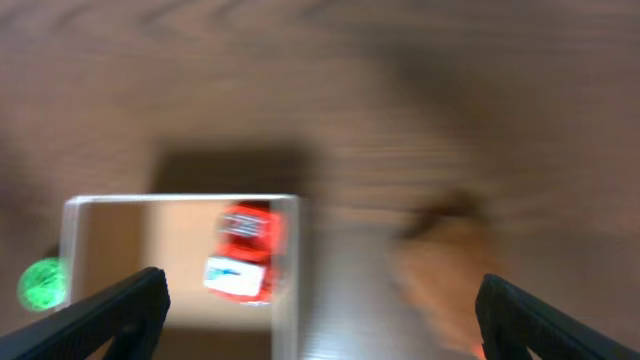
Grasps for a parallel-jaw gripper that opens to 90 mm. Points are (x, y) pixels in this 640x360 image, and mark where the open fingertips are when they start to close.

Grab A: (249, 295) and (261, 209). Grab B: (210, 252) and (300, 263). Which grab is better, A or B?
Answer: B

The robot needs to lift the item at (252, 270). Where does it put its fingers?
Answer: [[214, 247], [297, 256]]

